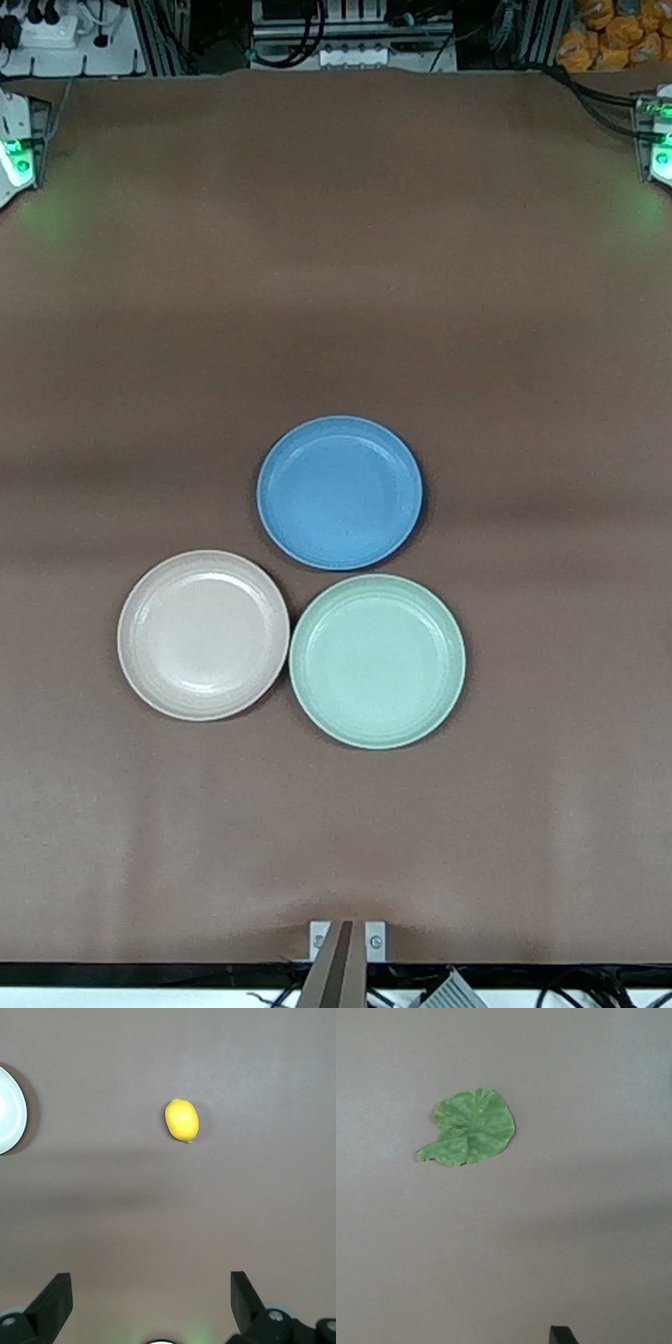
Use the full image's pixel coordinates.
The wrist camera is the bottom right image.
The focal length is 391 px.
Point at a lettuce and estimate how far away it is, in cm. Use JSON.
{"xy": [468, 1128], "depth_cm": 56.9}
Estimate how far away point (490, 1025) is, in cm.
55.6
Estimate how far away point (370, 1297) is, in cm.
61.0
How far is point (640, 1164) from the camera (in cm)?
57.3
